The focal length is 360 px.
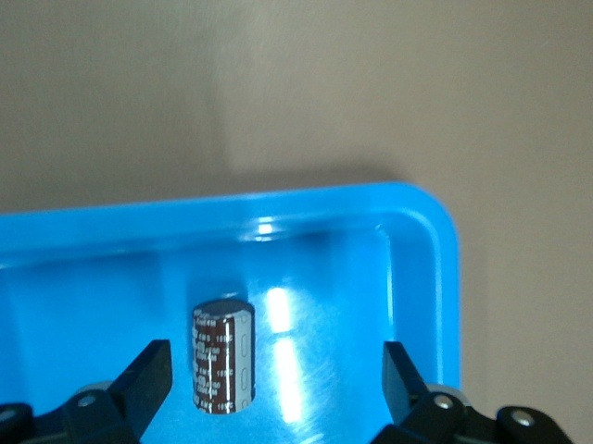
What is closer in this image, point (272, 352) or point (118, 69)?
point (118, 69)

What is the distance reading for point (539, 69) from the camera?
0.700 feet

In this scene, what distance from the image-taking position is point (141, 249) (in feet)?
0.561

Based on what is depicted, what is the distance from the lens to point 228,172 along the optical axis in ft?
0.596

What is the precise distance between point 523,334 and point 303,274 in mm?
158

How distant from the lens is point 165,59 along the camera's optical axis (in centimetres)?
16.9

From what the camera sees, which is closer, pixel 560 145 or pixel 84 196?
pixel 84 196

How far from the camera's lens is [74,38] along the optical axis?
0.160 m

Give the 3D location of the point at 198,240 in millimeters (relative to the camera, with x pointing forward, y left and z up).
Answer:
(171, 48, -7)

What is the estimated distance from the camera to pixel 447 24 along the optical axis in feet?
0.648

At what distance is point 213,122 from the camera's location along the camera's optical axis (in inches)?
6.98

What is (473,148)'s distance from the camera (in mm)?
210

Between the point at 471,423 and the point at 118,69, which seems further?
the point at 118,69

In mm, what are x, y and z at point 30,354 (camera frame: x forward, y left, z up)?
(170, 128, -61)

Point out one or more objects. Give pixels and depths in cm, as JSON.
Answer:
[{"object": "small brown cylindrical electrolytic capacitor", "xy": [223, 355], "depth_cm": 15.9}, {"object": "shallow bright-blue plastic tray", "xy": [426, 223], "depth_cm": 17.4}]

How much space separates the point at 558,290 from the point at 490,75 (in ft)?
0.482

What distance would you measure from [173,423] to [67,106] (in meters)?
0.166

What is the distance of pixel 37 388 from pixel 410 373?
0.571 ft
